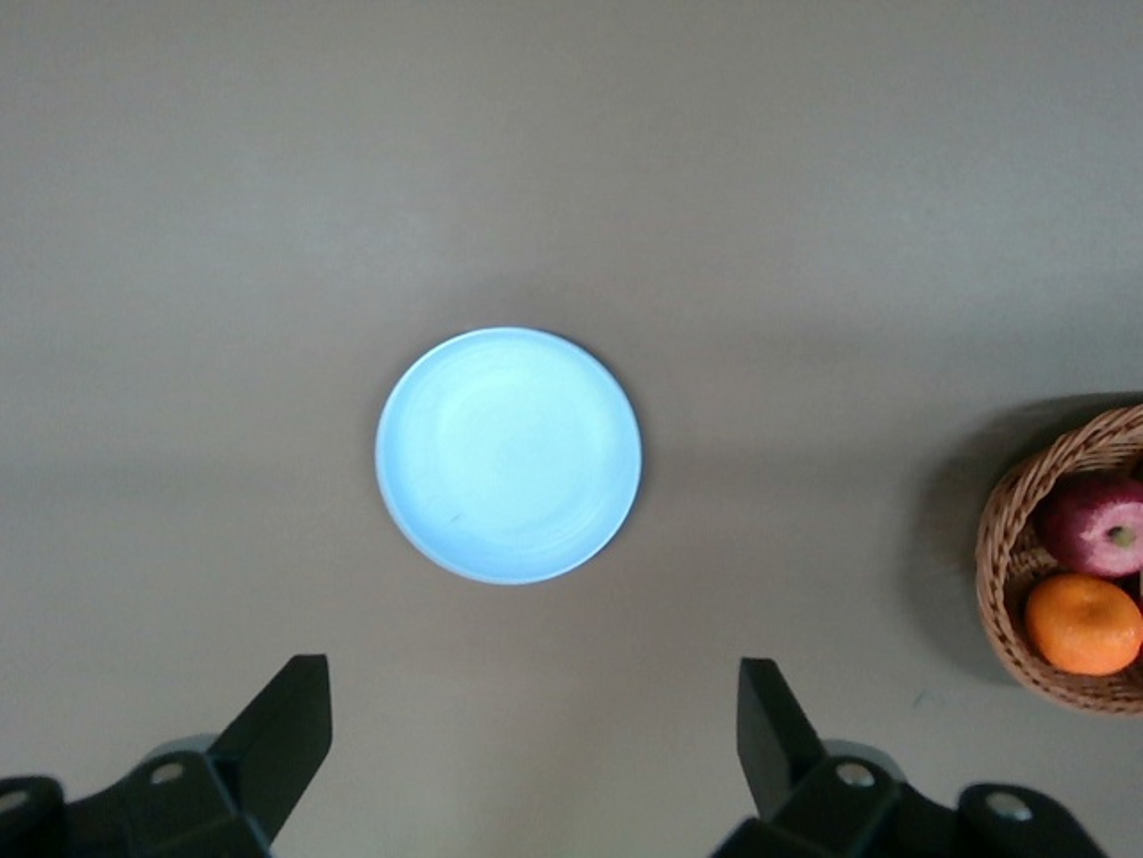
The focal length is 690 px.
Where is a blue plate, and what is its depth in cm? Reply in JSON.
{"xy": [509, 454], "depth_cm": 54.2}
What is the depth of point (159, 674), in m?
0.60
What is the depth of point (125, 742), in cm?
61.2
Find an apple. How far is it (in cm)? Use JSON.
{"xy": [1101, 526], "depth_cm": 46.3}
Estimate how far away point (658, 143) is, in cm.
49.5
